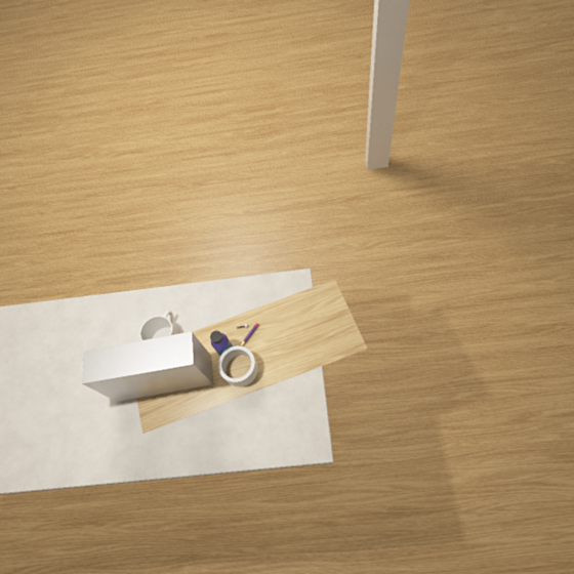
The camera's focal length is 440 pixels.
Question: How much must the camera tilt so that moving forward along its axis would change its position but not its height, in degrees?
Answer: 62 deg

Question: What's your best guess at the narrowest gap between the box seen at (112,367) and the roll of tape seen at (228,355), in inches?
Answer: 1.1in

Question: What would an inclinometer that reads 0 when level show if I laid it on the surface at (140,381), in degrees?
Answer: 90 deg

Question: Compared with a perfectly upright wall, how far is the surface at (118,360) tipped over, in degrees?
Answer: 90 deg

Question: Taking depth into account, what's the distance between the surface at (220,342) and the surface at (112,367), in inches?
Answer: 9.9in

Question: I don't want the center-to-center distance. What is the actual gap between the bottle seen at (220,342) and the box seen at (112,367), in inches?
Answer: 0.7in

